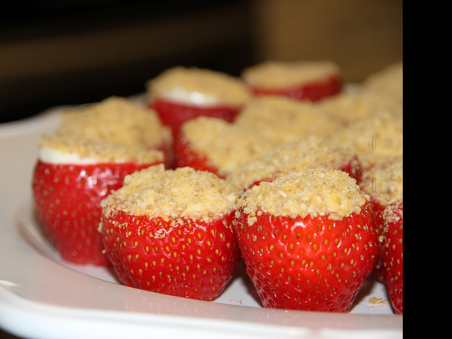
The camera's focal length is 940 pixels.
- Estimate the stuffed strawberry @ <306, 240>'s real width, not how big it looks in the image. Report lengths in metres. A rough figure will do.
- 0.04 m.
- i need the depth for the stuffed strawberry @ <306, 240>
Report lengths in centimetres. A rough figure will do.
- 25 cm.
